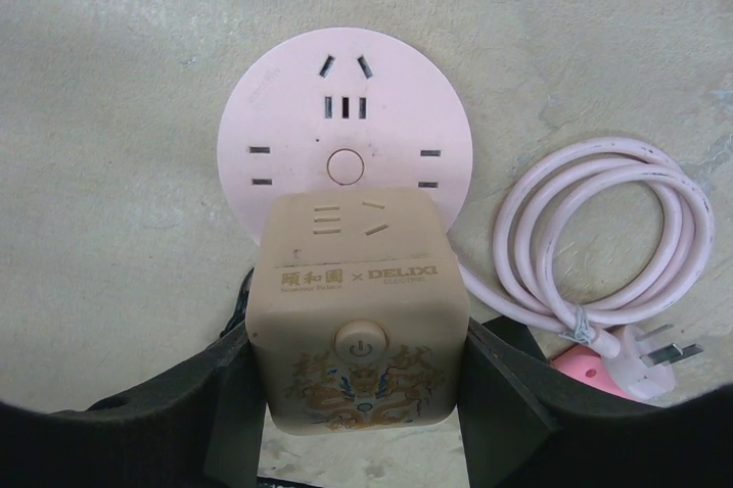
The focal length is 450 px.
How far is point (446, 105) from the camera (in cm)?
16.5
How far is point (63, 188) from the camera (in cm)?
20.5
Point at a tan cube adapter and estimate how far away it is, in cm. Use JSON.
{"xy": [359, 306], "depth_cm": 10.8}
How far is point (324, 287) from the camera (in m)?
0.112
